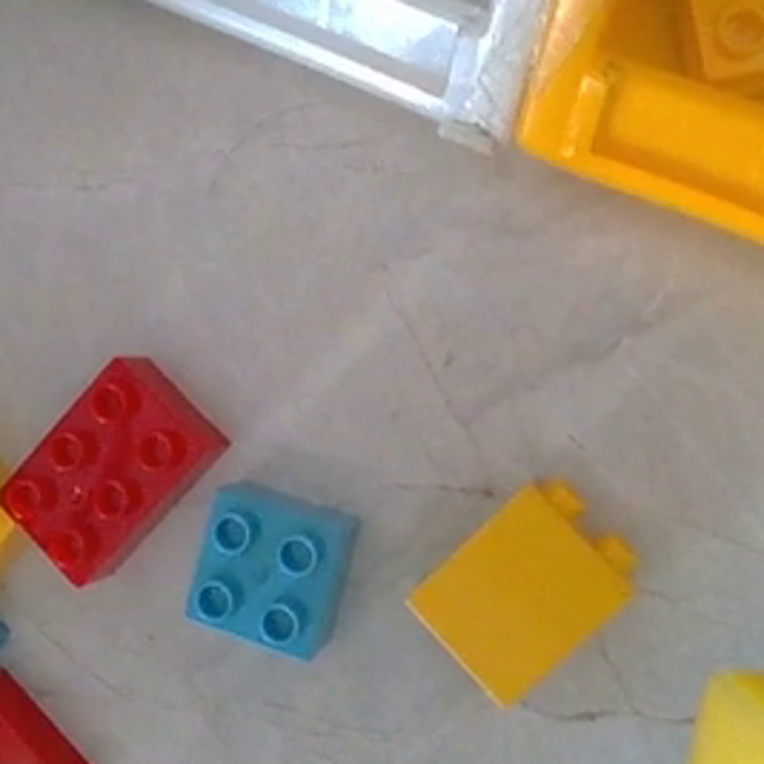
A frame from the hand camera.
Q: Should a person facing the camera turn right to look at the yellow-orange plastic brick at (x=527, y=588)?
A: No.
Q: Starting at the middle of the photo, does the path to the yellow-orange plastic brick at (x=527, y=588) head away from or towards the left border?
A: Away from.
